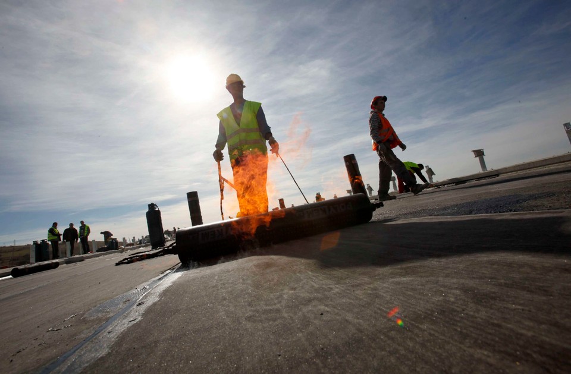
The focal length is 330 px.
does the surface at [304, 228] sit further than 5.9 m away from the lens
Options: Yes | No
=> No
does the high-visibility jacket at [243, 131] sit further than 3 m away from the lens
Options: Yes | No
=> Yes
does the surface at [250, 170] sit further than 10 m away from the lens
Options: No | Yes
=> No
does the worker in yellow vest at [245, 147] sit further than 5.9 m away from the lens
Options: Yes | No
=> No
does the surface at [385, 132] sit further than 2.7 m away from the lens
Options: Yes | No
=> Yes
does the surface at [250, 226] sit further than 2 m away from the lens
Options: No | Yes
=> Yes
